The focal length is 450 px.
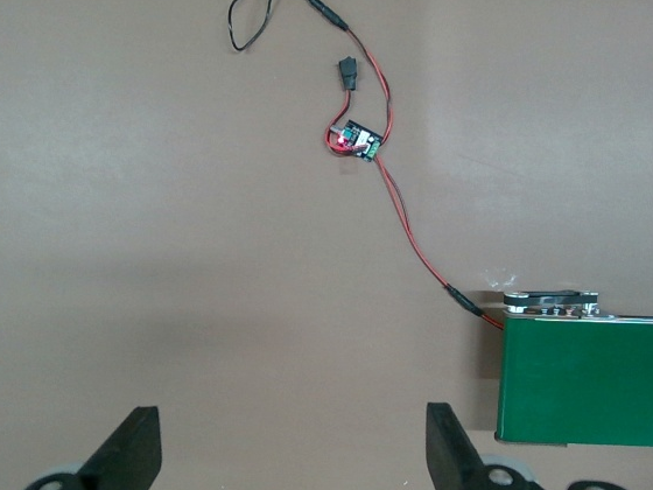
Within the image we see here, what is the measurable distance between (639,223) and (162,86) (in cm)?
63.3

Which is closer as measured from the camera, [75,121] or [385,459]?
[75,121]

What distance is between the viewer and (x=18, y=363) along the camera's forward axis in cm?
61.0

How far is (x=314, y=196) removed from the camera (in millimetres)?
581

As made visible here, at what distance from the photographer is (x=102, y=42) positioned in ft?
1.856

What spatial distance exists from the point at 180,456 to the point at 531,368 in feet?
1.557

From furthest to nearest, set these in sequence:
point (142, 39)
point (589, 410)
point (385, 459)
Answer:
point (385, 459) > point (142, 39) > point (589, 410)

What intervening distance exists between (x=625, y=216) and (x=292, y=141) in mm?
436

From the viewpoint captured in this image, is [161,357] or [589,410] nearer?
[589,410]

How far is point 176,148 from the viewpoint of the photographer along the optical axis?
1.897ft

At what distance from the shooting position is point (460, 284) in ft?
1.930

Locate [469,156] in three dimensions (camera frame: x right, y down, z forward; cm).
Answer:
(18.0, -11.1, 57.1)

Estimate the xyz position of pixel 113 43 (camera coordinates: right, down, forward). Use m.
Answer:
(-0.270, -0.255, 0.566)

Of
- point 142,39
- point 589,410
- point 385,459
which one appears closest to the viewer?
point 589,410

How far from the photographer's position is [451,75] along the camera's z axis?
56.1 centimetres

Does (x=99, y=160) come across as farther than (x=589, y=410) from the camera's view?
Yes

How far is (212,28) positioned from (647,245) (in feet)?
2.028

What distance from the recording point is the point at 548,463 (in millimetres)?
610

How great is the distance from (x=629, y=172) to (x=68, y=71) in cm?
72.5

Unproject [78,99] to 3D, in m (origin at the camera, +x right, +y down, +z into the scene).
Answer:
(-0.318, -0.187, 0.574)

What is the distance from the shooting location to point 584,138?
56.6cm

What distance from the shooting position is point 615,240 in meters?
0.578

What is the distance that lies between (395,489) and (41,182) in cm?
62.8
